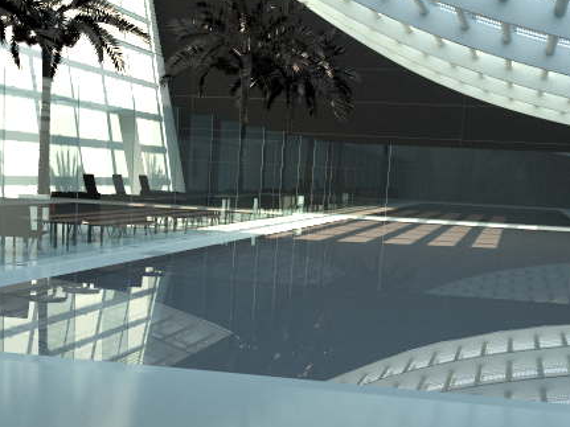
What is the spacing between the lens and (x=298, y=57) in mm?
34079

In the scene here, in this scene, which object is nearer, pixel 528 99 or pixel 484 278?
pixel 484 278

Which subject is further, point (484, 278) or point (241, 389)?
point (484, 278)

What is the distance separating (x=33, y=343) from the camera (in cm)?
961

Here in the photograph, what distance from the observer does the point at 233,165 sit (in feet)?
97.1

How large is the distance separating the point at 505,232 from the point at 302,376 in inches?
1197

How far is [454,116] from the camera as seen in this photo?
4568 centimetres

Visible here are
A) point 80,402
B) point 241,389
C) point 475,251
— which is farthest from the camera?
point 475,251

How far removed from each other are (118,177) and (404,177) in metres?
24.9

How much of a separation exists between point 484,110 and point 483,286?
2862cm

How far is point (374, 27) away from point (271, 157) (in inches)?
176

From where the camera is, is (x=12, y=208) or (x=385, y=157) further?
(x=385, y=157)

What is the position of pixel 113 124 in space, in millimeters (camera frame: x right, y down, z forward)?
(-2993, -1503, 20621)

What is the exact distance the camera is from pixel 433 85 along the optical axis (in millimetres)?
45813

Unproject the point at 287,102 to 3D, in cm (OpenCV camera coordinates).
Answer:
(4, -329, 3692)

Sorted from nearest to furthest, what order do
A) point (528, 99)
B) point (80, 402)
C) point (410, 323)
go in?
point (80, 402) < point (410, 323) < point (528, 99)

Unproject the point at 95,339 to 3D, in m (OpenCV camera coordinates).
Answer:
(-1.65, 1.08, 10.04)

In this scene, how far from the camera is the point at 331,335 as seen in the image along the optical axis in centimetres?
1119

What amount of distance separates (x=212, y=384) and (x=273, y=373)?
0.94m

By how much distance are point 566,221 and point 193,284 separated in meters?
30.5

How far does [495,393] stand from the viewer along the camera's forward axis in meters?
8.51

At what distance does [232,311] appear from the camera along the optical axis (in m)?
12.7

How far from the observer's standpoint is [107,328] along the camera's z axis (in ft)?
35.3
